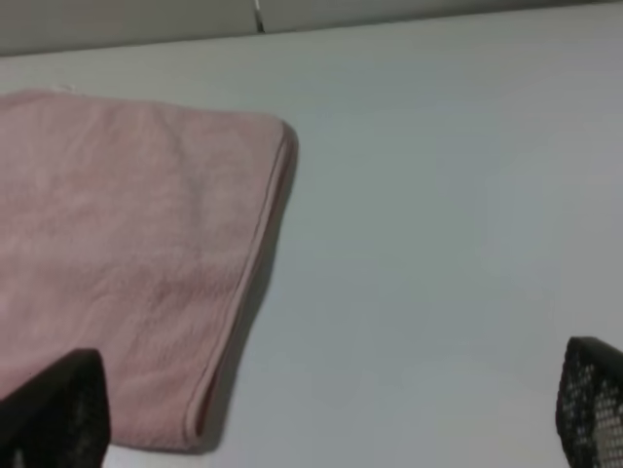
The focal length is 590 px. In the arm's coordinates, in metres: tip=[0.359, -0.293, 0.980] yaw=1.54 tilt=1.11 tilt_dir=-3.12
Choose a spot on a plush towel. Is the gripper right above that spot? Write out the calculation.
Plush towel: at (137, 204)
Where the gripper would land: below the picture
Gap right in the picture ≈ -0.171 m
Gap up in the picture ≈ 0.291 m
Picture right, in the arm's axes = (cos(yaw), sin(yaw)) = (cos(1.54), sin(1.54)) = (0.031, 1.000)
Picture up, in the arm's axes = (-sin(yaw), cos(yaw)) = (-1.000, 0.031)
Move = gap right × picture right + gap up × picture up = -0.171 × (0.031, 1.000) + 0.291 × (-1.000, 0.031) = (-0.296, -0.162) m
Goal = tip + move = (0.359, -0.293) + (-0.296, -0.162) = (0.063, -0.455) m
Distance to move = √((-0.296)² + (-0.162)²) = 0.337 m
Lined up (within 0.02 m)? 0.337 ≥ 0.02, so no
